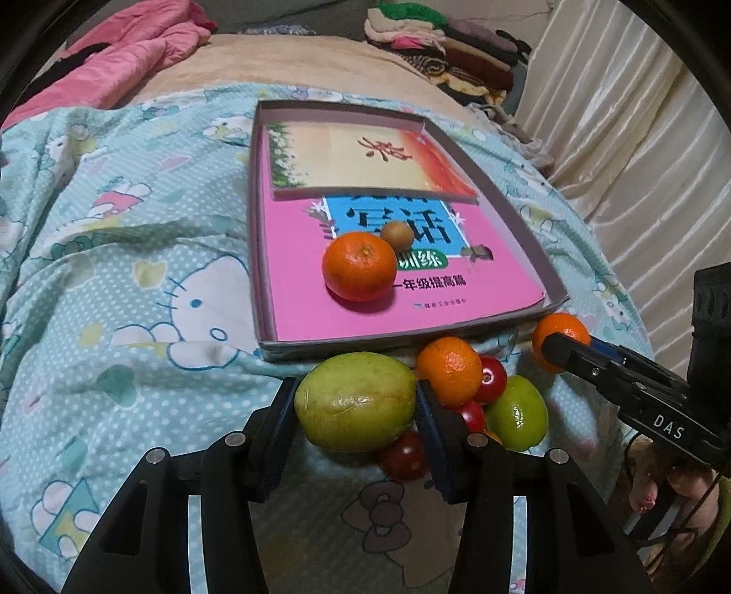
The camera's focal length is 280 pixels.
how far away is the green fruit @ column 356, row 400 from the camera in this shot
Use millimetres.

93 millimetres

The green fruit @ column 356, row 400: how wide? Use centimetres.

4.6 centimetres

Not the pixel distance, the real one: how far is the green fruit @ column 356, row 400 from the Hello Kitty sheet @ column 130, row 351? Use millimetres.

103 millimetres

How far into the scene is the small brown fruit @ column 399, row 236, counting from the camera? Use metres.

0.181 metres

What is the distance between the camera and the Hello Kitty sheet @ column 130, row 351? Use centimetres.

9.6 centimetres

